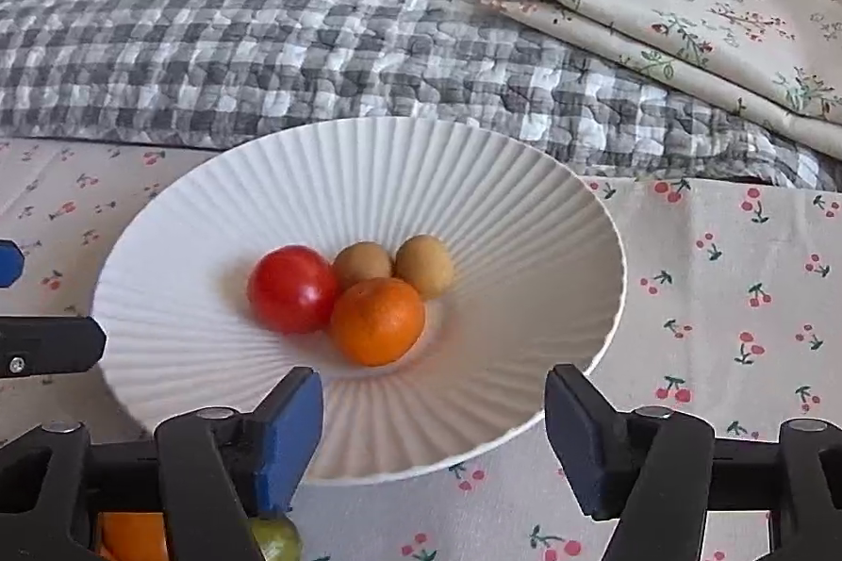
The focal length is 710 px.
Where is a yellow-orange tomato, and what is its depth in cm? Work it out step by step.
Location: (378, 316)
Opposite edges: (337, 347), (418, 293)
Size in pixels = √((418 - 337)² + (347 - 293)²) = 97 px
Physical size ≈ 3.8 cm
Distance = focal length · physical size / size in pixels = 710 · 3.8 / 97 = 27.8 cm
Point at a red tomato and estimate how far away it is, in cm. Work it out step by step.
Location: (294, 286)
Opposite edges: (247, 289), (338, 289)
Size in pixels = 338 - 247 = 91 px
Physical size ≈ 3.8 cm
Distance = focal length · physical size / size in pixels = 710 · 3.8 / 91 = 29.6 cm
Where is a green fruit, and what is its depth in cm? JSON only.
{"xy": [279, 541], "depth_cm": 20.0}
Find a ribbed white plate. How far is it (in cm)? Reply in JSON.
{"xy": [536, 299], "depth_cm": 27.6}
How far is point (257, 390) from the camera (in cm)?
25.3
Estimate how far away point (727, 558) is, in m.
0.200
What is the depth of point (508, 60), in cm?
39.8
